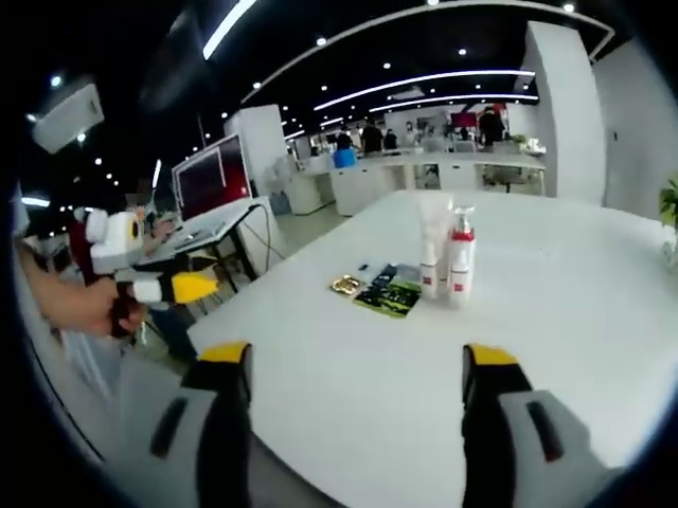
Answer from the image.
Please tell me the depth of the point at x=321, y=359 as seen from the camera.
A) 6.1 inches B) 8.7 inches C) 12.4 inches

C)

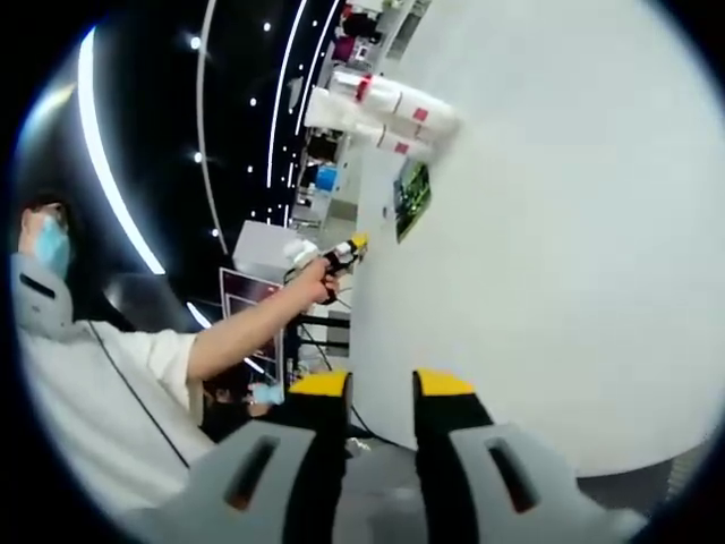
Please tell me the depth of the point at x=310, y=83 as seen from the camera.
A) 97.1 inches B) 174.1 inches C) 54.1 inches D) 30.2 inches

B)

